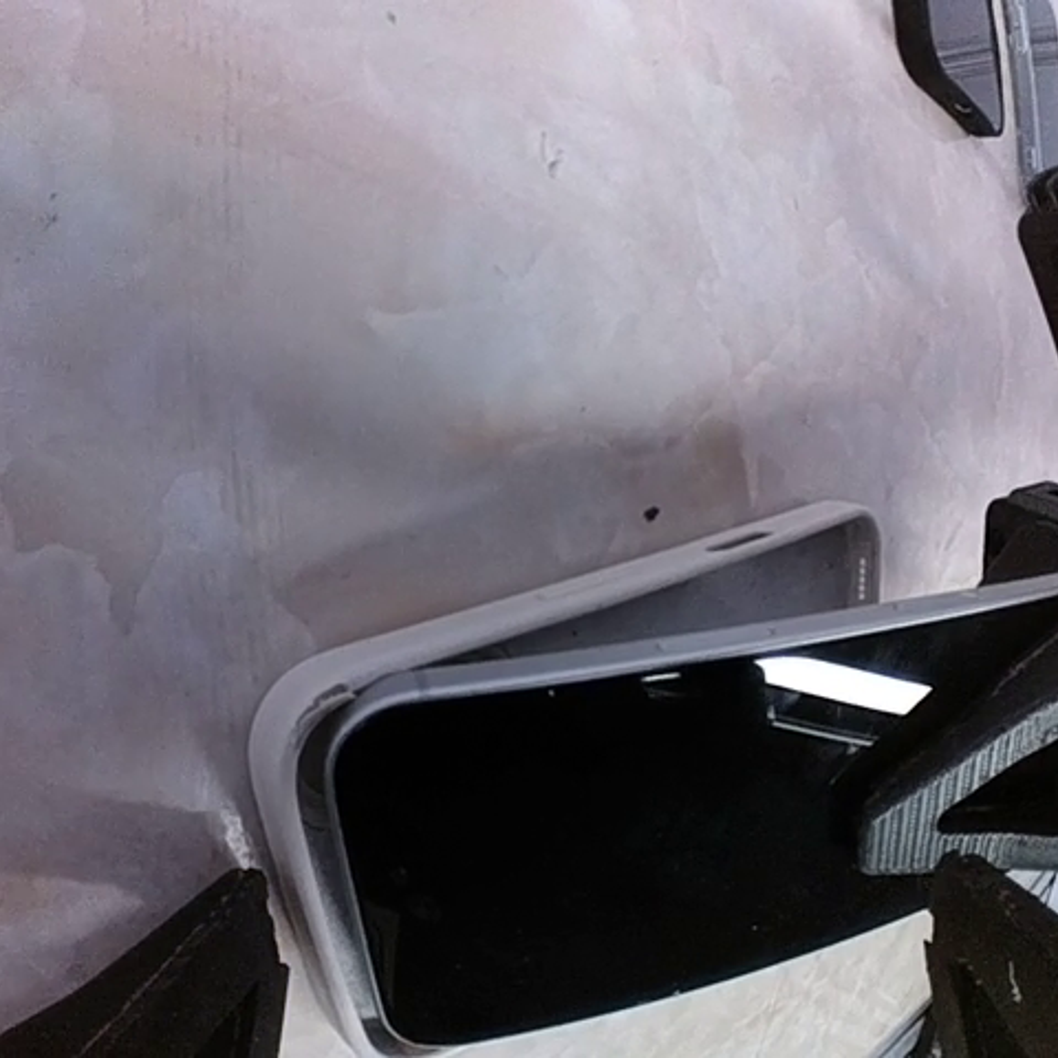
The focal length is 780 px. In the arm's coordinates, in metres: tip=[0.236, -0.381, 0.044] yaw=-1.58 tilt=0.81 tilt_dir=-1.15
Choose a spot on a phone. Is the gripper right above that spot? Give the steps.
Phone: at (574, 836)
Going straight down, the gripper lands at: (542, 880)
Offset right in the picture ≈ 0.004 m
Offset up in the picture ≈ 0.006 m
Picture right, in the arm's axes = (cos(yaw), sin(yaw)) = (cos(-1.58), sin(-1.58)) = (-0.009, -1.000)
Picture up, in the arm's axes = (-sin(yaw), cos(yaw)) = (1.000, -0.009)
Move = offset right × picture right + offset up × picture up = 0.004 × (-0.009, -1.000) + 0.006 × (1.000, -0.009) = (0.006, -0.004) m
New position = tip + move = (0.236, -0.381) + (0.006, -0.004) = (0.242, -0.385) m
Length of the move = √(0.006² + (-0.004)²) = 0.007 m
Lined up (within 0.02 m)? 0.007 < 0.02, so yes
